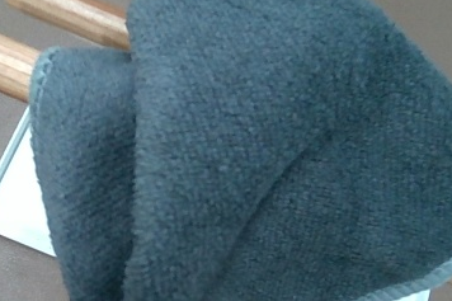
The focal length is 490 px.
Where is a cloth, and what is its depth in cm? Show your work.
Pixel: (259, 175)
Endpoints: (69, 297), (410, 43)
Size in the image = sqrt((410 - 69)^2 + (297 - 43)^2) = 425 px
Real size ≈ 10.7 cm
Distance from the camera = focal length * real size / size in the image = 490 * 10.7 / 425 = 12.3 cm
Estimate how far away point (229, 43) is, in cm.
11.5
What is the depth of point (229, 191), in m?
0.115
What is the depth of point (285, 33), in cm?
11.5
